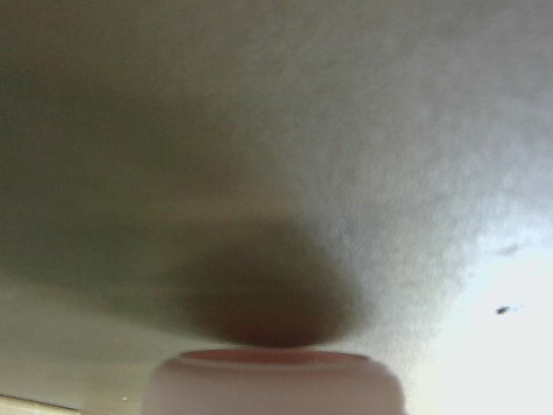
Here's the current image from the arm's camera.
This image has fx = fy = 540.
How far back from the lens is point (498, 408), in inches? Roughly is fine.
Approx. 10 inches.

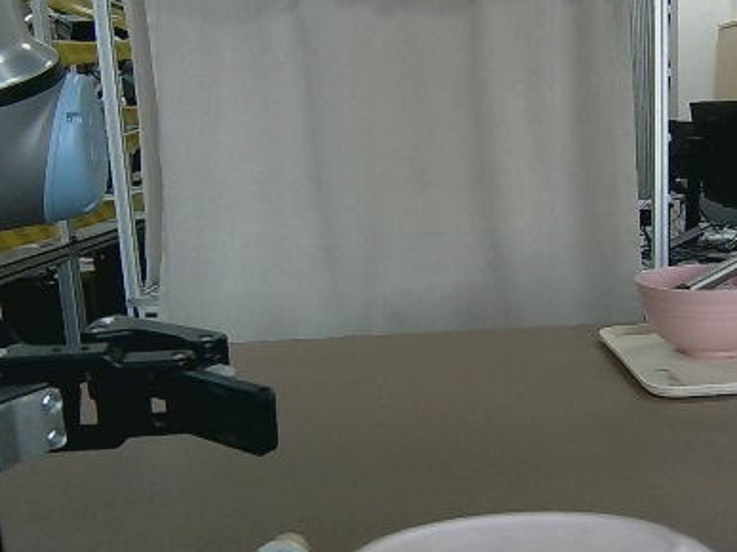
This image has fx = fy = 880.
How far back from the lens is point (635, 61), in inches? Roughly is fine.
Approx. 73 inches.

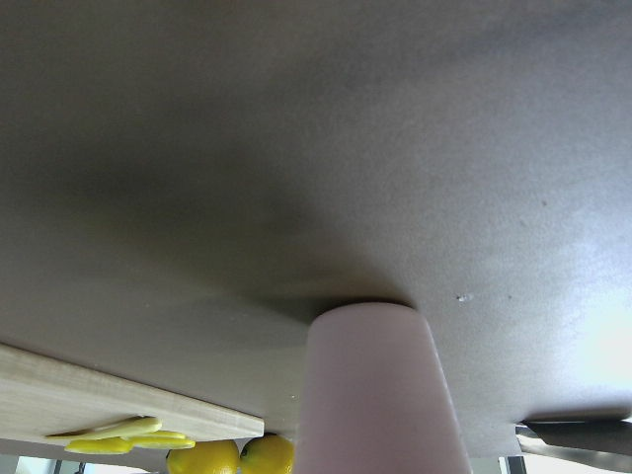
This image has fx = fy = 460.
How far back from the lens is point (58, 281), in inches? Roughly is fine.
Approx. 7 inches.

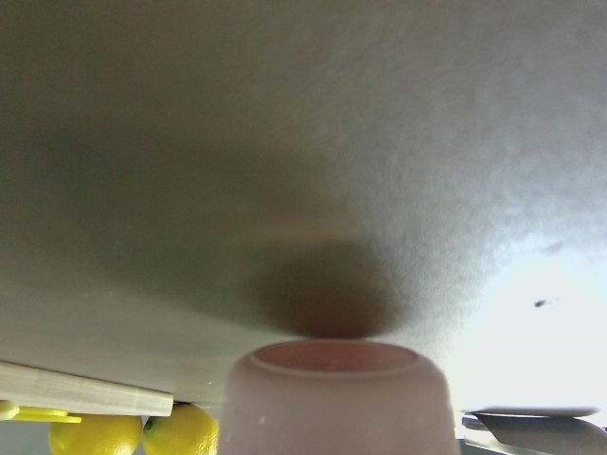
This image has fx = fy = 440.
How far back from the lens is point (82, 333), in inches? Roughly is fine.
Approx. 6 inches.

